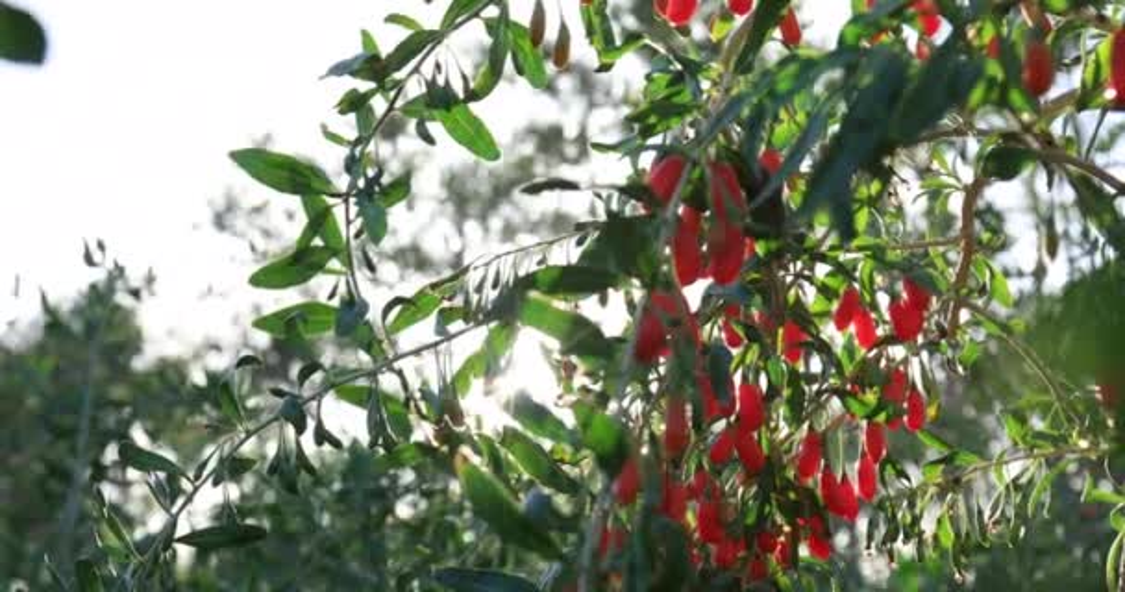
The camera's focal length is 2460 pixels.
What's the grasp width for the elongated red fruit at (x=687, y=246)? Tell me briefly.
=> 0.7 centimetres, roughly.
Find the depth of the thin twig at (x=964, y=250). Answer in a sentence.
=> That's 72.7 centimetres.
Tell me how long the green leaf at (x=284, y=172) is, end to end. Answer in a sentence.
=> It's about 3.3 centimetres long.
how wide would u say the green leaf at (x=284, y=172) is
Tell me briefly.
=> 1.1 centimetres, roughly.
